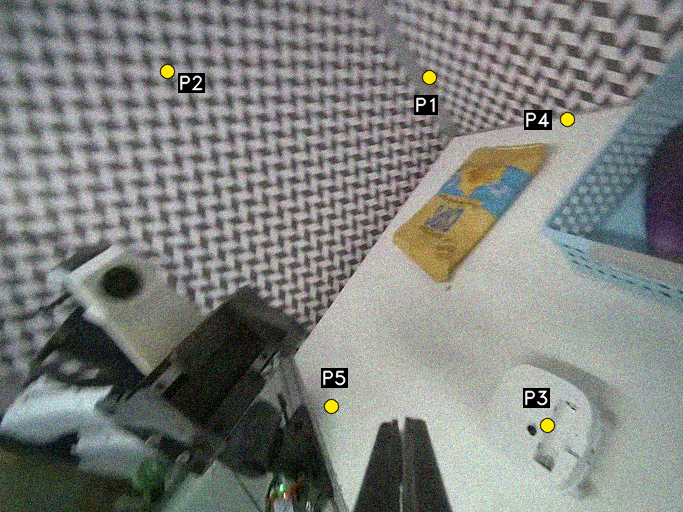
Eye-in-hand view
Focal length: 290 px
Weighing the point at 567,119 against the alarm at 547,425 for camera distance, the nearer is the alarm at 547,425.
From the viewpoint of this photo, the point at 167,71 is 56.6cm away.
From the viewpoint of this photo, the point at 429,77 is 68.8cm away.
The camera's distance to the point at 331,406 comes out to 48.7cm.
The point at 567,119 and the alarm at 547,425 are 51.3cm apart.
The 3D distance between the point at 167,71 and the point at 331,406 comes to 61.8cm.
